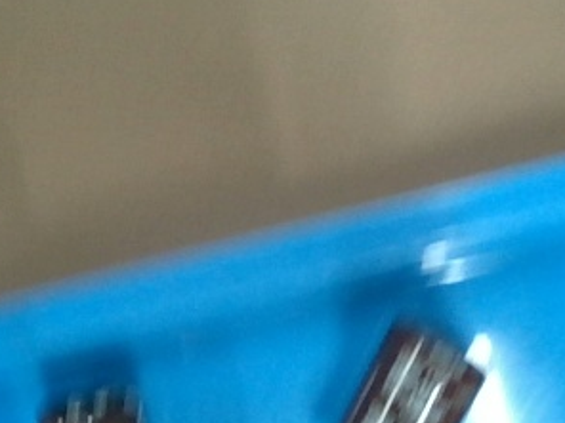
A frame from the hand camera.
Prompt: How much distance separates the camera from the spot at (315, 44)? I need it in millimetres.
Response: 216 millimetres

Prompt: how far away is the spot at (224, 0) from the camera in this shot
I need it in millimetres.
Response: 217 millimetres

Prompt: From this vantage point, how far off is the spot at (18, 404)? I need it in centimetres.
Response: 22.2 centimetres

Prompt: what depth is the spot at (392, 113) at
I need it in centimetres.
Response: 21.6 centimetres

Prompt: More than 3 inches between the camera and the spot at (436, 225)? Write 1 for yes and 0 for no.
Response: 1

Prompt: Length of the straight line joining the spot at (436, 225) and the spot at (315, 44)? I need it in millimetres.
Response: 67 millimetres

